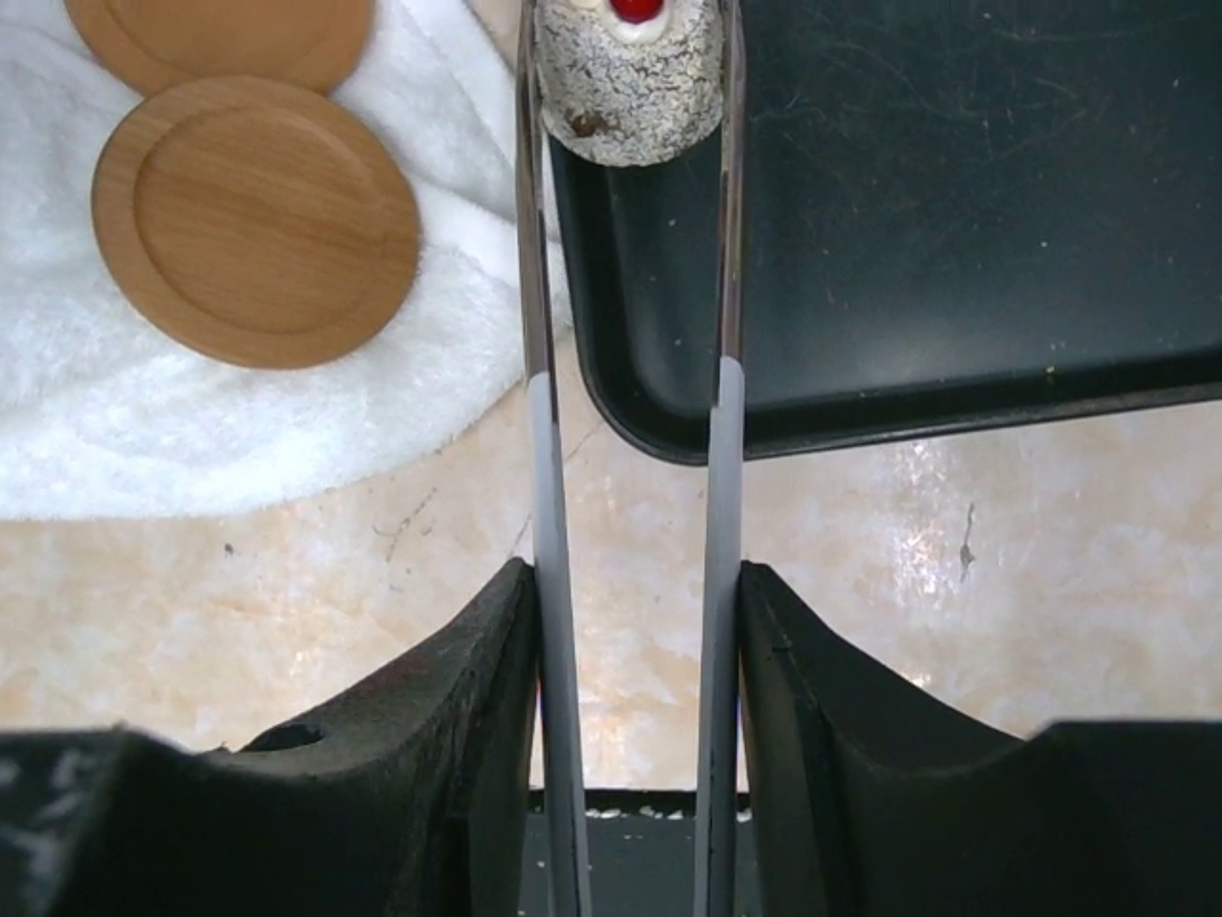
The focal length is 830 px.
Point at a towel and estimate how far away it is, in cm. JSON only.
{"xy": [42, 415], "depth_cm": 25.9}
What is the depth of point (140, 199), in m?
0.23
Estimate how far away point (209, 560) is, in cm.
30.1
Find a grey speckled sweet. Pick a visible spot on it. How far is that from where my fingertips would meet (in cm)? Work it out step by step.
Where the fingertips would meet: pixel (649, 578), depth ≈ 14.9 cm
Grey speckled sweet: pixel (627, 90), depth ≈ 20.0 cm
Ahead = object depth - fingertip depth = 20.0 - 14.9 = 5.1 cm
Right of the fingertips ≈ -0.7 cm
Down from the fingertips ≈ -11.1 cm
Total distance = √(ahead² + right² + down²) = √(5.1² + (-0.7)² + (-11.1)²) = 12.2 cm
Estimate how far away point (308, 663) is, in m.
0.30
